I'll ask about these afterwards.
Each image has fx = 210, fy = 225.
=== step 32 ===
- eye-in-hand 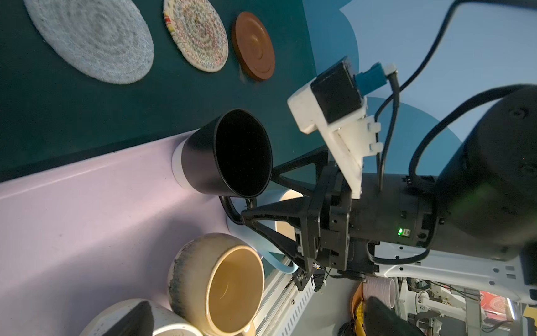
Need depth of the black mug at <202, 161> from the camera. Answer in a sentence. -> It's 20.8 cm away.
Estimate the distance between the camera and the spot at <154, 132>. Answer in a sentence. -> Its depth is about 24.9 cm.
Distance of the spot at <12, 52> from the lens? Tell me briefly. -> Approximately 16.9 cm.
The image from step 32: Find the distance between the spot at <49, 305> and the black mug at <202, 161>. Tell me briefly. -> Around 17.0 cm, point to point.
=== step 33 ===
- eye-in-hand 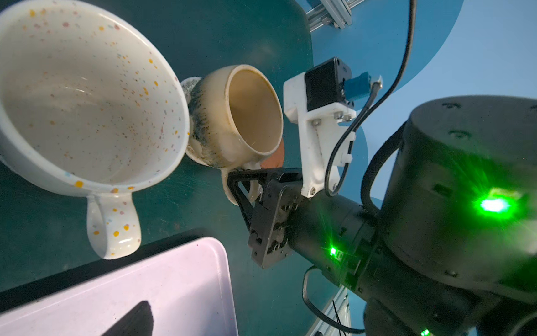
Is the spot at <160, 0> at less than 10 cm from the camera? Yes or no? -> no
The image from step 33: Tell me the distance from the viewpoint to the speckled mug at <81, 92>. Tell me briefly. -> About 16.9 cm.
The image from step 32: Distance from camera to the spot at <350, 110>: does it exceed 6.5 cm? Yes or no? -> yes
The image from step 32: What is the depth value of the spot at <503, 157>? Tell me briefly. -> Around 11.6 cm.
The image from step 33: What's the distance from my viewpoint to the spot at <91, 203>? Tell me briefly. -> Roughly 12.0 cm from the viewpoint.
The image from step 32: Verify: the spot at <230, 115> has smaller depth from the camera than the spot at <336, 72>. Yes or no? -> no
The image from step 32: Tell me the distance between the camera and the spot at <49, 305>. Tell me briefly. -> About 15.8 cm.
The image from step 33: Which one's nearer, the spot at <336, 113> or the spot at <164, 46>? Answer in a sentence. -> The spot at <336, 113> is the nearer one.
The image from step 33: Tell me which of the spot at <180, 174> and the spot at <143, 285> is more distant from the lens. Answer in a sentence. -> It's the spot at <180, 174>.
